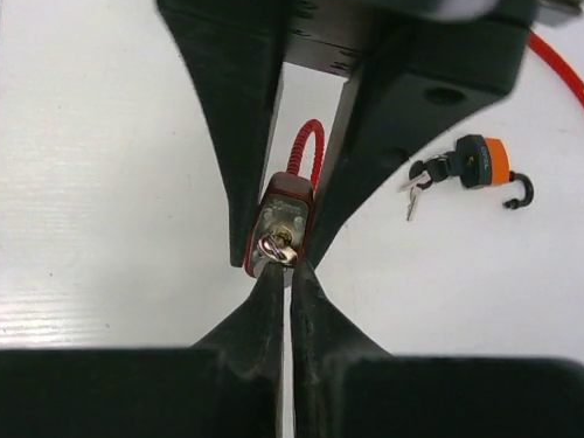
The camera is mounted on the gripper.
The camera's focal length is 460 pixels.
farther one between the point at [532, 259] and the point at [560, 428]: the point at [532, 259]
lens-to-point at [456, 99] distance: 3 inches
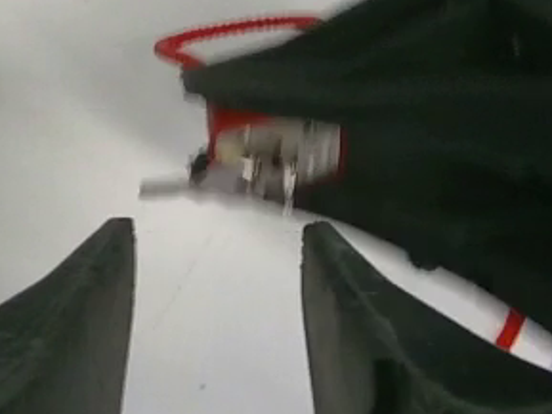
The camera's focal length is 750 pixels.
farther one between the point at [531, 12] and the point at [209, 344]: the point at [209, 344]
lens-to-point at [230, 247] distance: 16 inches
